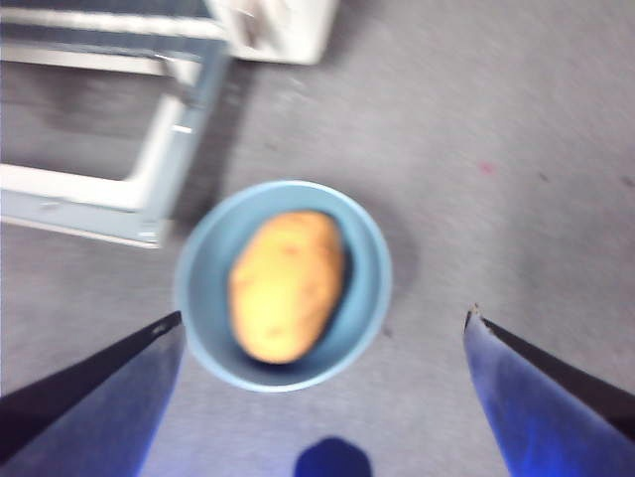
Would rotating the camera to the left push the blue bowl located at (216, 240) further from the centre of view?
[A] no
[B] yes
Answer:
[A]
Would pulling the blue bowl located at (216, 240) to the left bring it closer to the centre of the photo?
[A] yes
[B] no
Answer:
[B]
